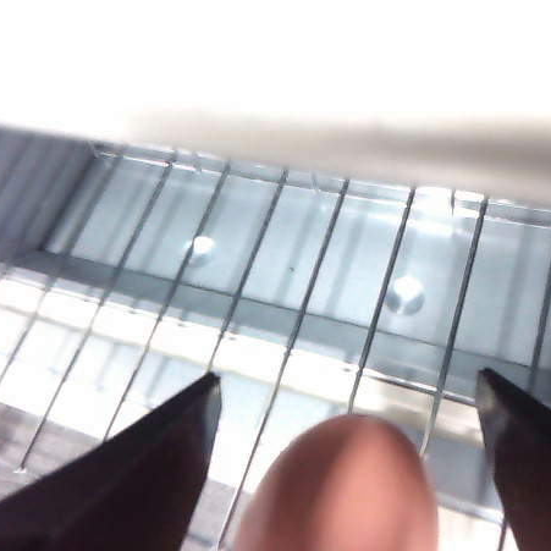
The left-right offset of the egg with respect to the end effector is 0.3 cm left.
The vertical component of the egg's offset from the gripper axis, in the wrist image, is 2.5 cm down.
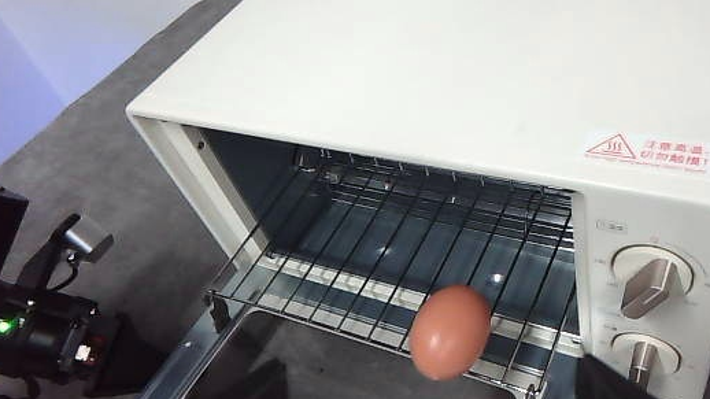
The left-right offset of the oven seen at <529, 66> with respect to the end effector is 5.3 cm right.
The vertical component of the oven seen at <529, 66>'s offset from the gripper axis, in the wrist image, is 3.3 cm up.
